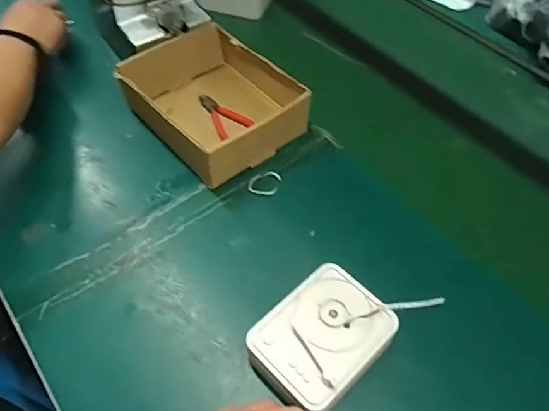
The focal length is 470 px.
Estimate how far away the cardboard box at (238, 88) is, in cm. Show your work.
Opposite edges: (161, 42), (274, 155)
True span ~ 22.1 cm
Span in the image = sqrt((274 - 161)**2 + (155 - 42)**2) = 160 px
Distance from the camera = focal length * true span / span in the image = 470 * 22.1 / 160 = 64.9 cm
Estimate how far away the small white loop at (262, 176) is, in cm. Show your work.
Opposite edges: (249, 180), (281, 180)
True span ~ 4.2 cm
Span in the image = 281 - 249 = 32 px
Distance from the camera = focal length * true span / span in the image = 470 * 4.2 / 32 = 61.7 cm
